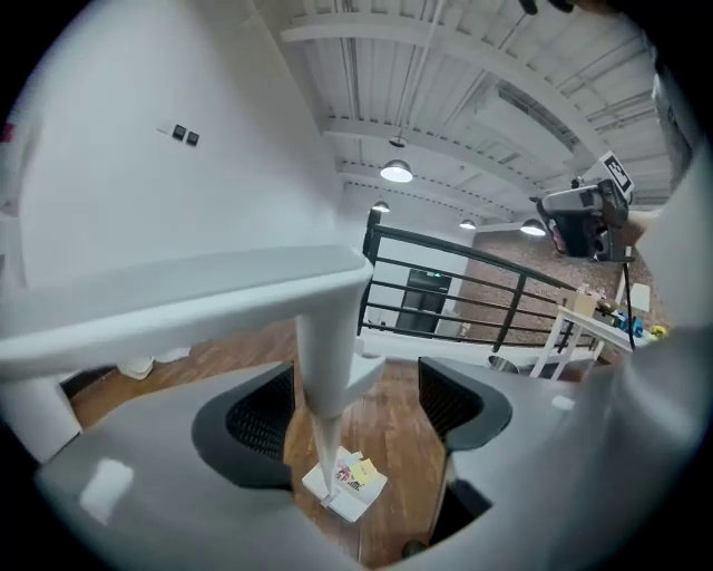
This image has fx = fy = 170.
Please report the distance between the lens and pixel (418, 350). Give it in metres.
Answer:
1.29 m
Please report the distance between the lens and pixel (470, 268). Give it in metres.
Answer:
6.06 m
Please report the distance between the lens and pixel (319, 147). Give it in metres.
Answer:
2.57 m
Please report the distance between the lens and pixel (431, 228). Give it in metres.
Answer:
5.90 m
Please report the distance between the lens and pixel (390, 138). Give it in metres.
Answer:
2.01 m
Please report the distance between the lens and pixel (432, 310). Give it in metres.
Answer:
6.96 m
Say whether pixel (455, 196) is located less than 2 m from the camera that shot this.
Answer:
nope
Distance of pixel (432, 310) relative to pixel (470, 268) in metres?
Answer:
2.41 m
